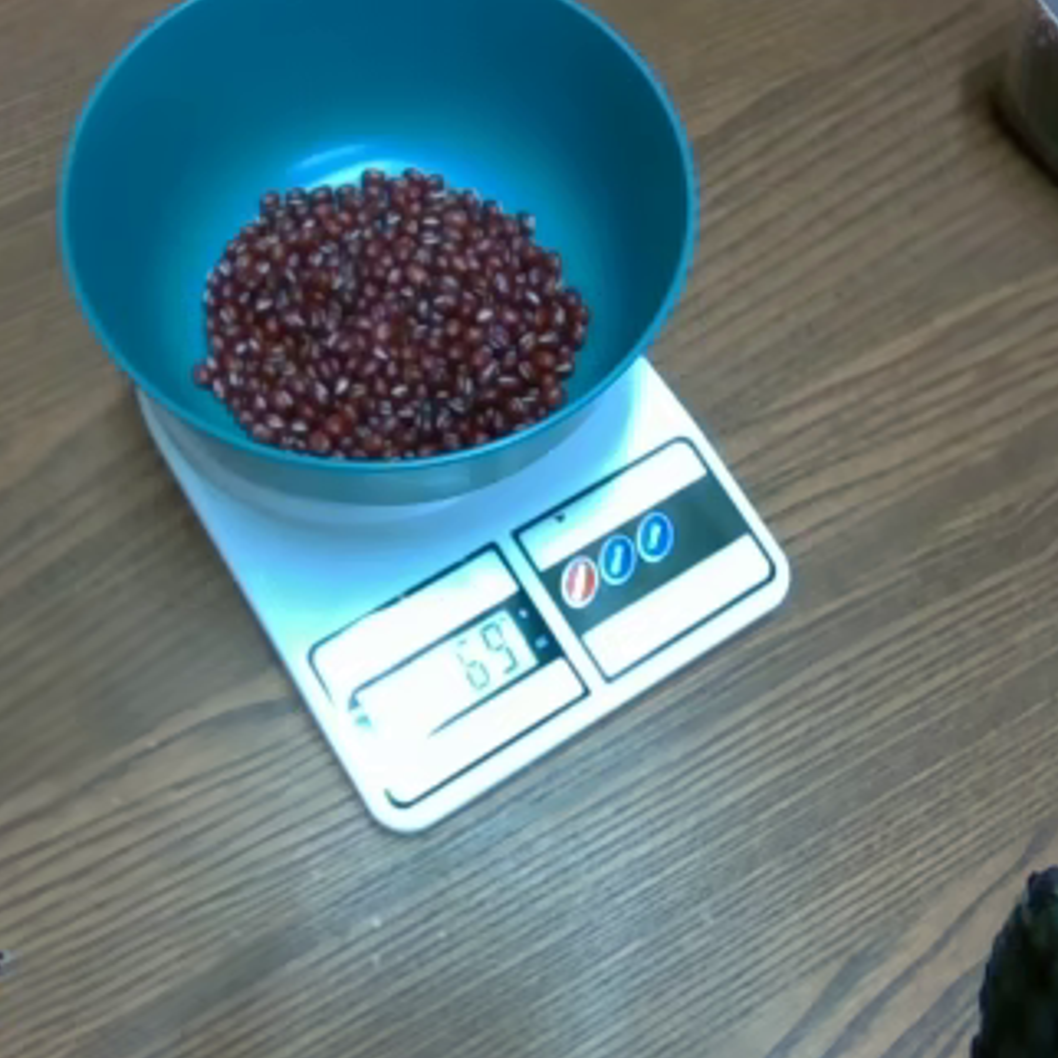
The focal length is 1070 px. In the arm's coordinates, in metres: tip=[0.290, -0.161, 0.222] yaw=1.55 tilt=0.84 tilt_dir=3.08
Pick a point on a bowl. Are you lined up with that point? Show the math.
Bowl: at (152, 175)
Where the gripper would land if lowered vertically: (459, 985)
Error right in the picture ≈ -0.095 m
Error up in the picture ≈ 0.218 m
Picture right, in the arm's axes = (cos(yaw), sin(yaw)) = (cos(1.55), sin(1.55)) = (0.021, 1.000)
Picture up, in the arm's axes = (-sin(yaw), cos(yaw)) = (-1.000, 0.021)
Move = error right × picture right + error up × picture up = -0.095 × (0.021, 1.000) + 0.218 × (-1.000, 0.021) = (-0.220, -0.090) m
Goal = tip + move = (0.290, -0.161) + (-0.220, -0.090) = (0.070, -0.251) m
Length of the move = √((-0.220)² + (-0.090)²) = 0.238 m
Lined up (within 0.02 m)? 0.238 ≥ 0.02, so no
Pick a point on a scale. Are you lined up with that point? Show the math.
Scale: at (678, 586)
Where the gripper would land if lowered vertically: (459, 985)
Error right in the picture ≈ 0.067 m
Error up in the picture ≈ 0.117 m
Picture right, in the arm's axes = (cos(yaw), sin(yaw)) = (cos(1.55), sin(1.55)) = (0.021, 1.000)
Picture up, in the arm's axes = (-sin(yaw), cos(yaw)) = (-1.000, 0.021)
Move = error right × picture right + error up × picture up = 0.067 × (0.021, 1.000) + 0.117 × (-1.000, 0.021) = (-0.116, 0.069) m
Goal = tip + move = (0.290, -0.161) + (-0.116, 0.069) = (0.174, -0.092) m
Length of the move = √((-0.116)² + 0.069²) = 0.135 m
Lined up (within 0.02 m)? 0.135 ≥ 0.02, so no
